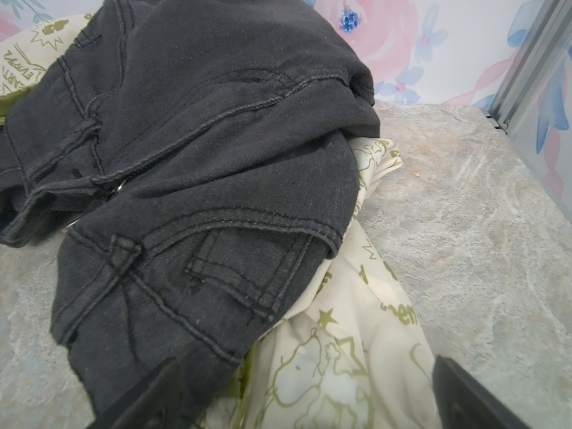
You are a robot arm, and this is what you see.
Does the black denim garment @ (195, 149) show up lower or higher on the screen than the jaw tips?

higher

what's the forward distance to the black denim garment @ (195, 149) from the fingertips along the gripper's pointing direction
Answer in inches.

3.2 in

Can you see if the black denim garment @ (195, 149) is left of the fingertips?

yes

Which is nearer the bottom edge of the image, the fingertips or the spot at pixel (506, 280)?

the fingertips

